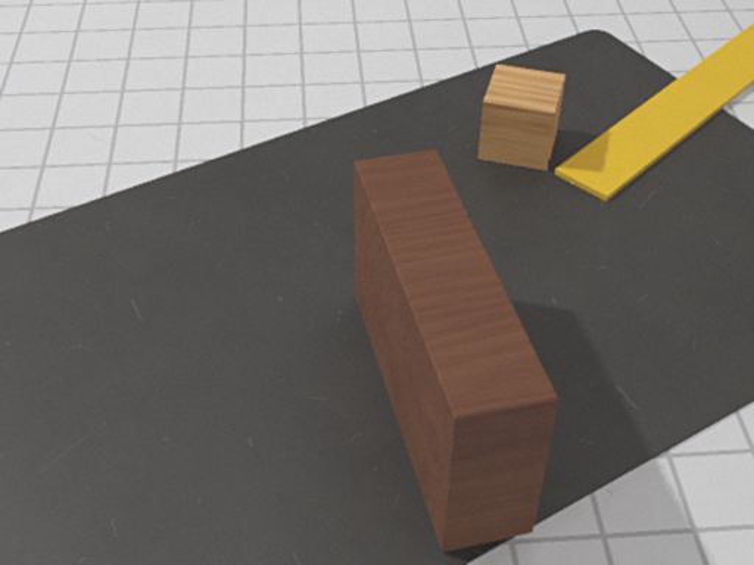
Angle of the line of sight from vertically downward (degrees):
46
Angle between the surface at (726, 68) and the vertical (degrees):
90
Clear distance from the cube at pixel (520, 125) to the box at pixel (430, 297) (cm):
10
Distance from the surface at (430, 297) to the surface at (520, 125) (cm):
20
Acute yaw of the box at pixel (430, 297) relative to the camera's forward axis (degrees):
15
